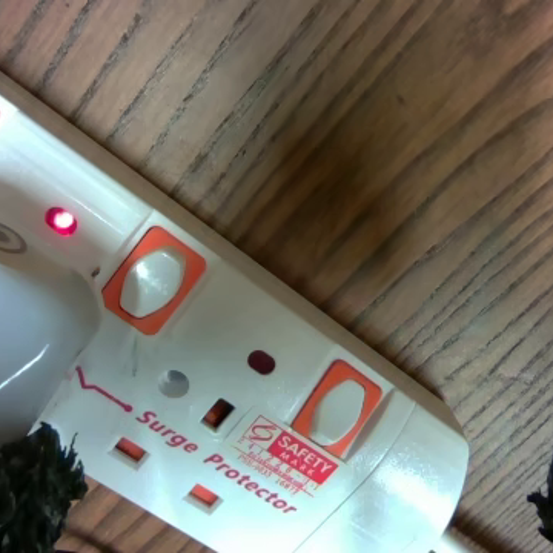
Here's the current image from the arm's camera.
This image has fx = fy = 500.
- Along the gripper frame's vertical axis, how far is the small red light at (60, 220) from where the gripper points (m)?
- Up by 0.036 metres
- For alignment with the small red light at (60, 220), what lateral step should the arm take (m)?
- Left by 0.055 metres
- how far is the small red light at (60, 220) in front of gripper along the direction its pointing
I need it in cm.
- Roughly 3.3 centimetres
